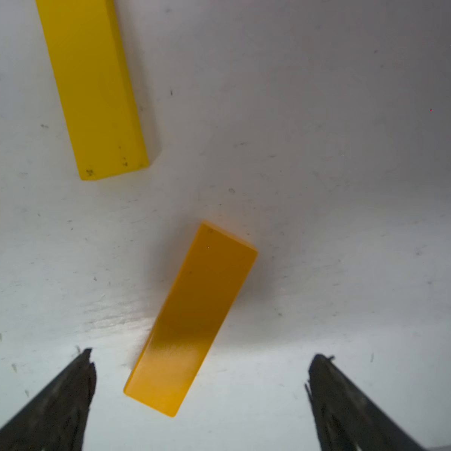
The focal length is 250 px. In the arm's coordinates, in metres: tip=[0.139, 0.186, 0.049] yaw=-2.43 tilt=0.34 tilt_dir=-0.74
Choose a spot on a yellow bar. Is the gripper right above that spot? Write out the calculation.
Yellow bar: at (220, 257)
Spot straight below the gripper: (205, 332)
Error right in the picture ≈ 0.006 m
Error up in the picture ≈ 0.034 m
Picture right, in the arm's axes = (cos(yaw), sin(yaw)) = (cos(-2.43), sin(-2.43)) = (-0.757, -0.653)
Picture up, in the arm's axes = (-sin(yaw), cos(yaw)) = (0.653, -0.757)
Move = error right × picture right + error up × picture up = 0.006 × (-0.757, -0.653) + 0.034 × (0.653, -0.757) = (0.018, -0.030) m
Goal = tip + move = (0.139, 0.186) + (0.018, -0.030) = (0.157, 0.156) m
Length of the move = √(0.018² + (-0.030)²) = 0.035 m
Lined up (within 0.02 m)? 0.035 ≥ 0.02, so no
